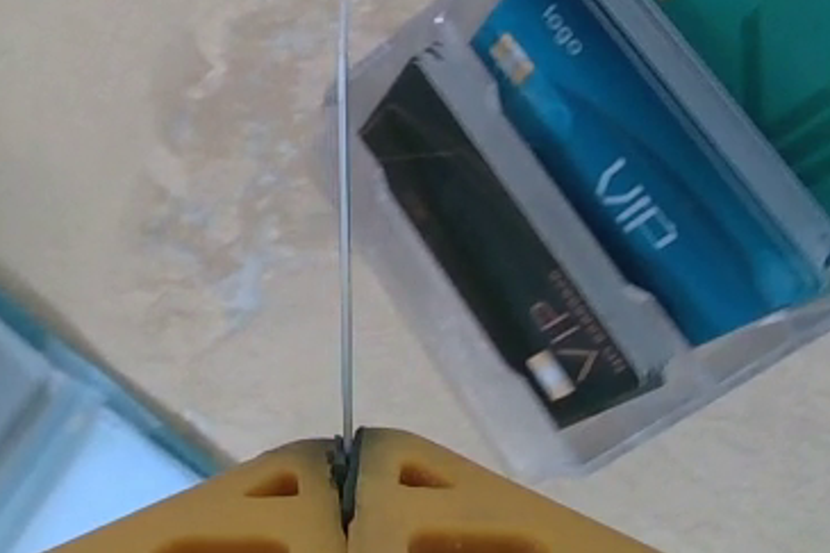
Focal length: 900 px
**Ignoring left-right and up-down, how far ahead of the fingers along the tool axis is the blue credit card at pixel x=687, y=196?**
Roughly 9.1 centimetres

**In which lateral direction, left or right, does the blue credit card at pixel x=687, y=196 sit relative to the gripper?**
Right

